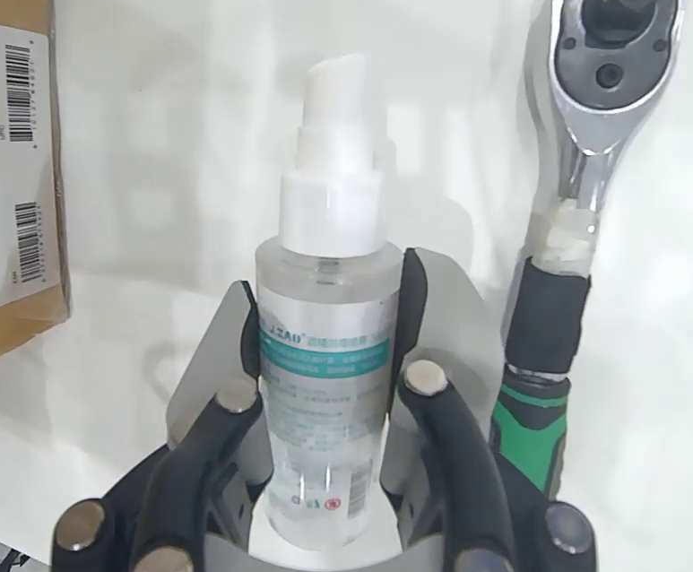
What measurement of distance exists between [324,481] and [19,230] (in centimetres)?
15.1

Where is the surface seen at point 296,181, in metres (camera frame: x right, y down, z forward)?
(-0.011, -0.022, 0.094)

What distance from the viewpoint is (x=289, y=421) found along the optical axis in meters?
0.11

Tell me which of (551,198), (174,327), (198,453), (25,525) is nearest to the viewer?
(198,453)

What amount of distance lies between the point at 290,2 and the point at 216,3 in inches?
1.05

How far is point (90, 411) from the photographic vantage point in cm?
23.0

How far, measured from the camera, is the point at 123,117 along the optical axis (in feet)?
0.54

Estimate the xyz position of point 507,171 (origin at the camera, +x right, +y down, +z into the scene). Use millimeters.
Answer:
(51, -35, 137)

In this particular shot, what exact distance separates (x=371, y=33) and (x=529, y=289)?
9.3 centimetres

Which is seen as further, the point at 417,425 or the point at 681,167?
the point at 681,167

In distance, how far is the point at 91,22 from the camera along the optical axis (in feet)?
0.50

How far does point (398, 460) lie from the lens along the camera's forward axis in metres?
0.09

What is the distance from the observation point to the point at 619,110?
10.3 cm

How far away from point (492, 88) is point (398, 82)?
0.096 ft

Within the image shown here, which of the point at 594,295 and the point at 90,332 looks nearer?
the point at 594,295

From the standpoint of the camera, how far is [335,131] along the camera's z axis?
0.09 m

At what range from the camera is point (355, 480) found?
117 mm

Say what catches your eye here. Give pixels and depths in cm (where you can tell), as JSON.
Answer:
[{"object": "ratchet wrench", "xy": [595, 89], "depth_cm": 10.3}, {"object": "clear spray bottle", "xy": [320, 367]}]
